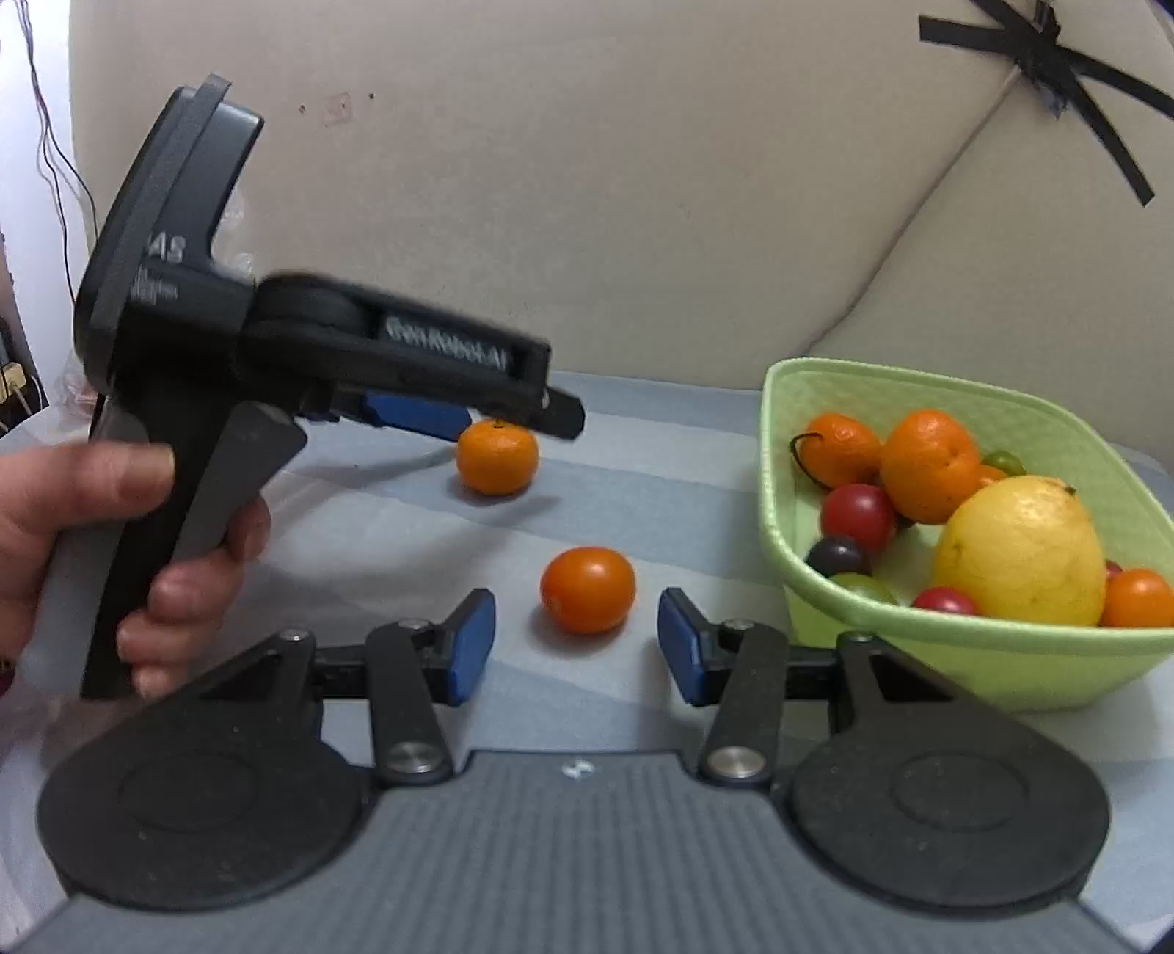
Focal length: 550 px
Turn the picture upside down. Is the lemon now to the left or right of the smaller orange fruit located at (588,589)? -> Left.
Viewed in portrait after a clockwise quarter-turn, does the lemon lie toward the bottom or top? -> Bottom.
